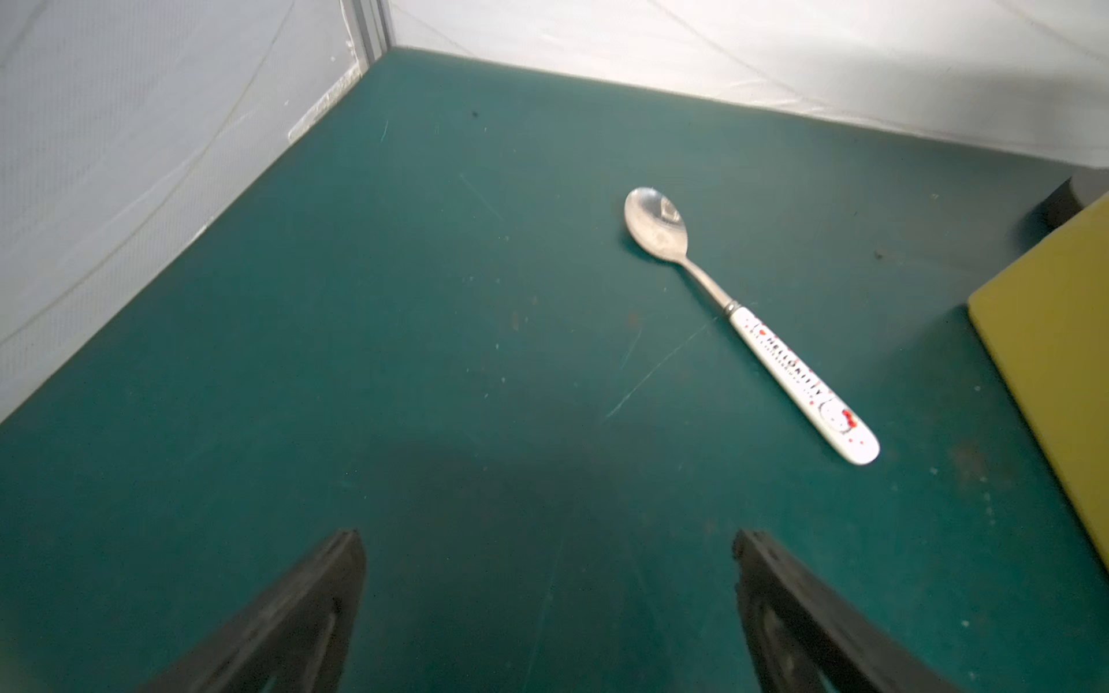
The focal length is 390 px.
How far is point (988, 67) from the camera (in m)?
0.315
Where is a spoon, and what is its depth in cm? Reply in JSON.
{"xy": [652, 218], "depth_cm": 22.9}
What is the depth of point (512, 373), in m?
0.181
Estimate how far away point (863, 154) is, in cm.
31.6
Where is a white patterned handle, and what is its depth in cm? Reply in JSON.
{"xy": [841, 427], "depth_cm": 16.6}
